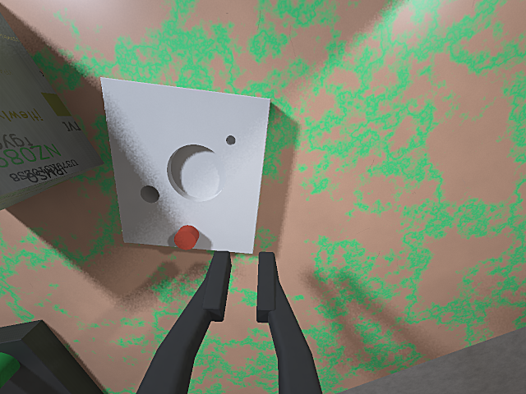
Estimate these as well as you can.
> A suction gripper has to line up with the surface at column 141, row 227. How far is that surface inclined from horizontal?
Roughly 0°
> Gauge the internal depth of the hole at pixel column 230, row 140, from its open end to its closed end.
Roughly 0.006 metres
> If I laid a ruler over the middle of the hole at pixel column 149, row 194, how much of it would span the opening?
Roughly 0.013 metres
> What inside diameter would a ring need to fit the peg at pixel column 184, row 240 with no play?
Roughly 0.016 metres
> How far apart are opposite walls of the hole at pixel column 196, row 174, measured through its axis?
Roughly 0.040 metres
